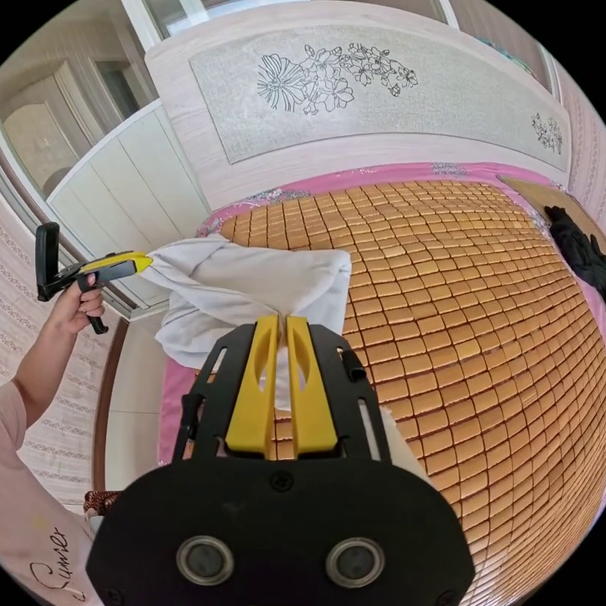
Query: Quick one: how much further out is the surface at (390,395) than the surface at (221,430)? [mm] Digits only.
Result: 154
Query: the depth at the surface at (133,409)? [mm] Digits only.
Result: 773
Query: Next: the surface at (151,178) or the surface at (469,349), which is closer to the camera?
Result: surface at (469,349)
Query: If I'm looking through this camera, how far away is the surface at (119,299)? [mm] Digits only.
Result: 995
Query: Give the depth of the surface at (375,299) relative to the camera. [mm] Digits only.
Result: 283
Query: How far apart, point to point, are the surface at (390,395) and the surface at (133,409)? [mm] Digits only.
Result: 1207
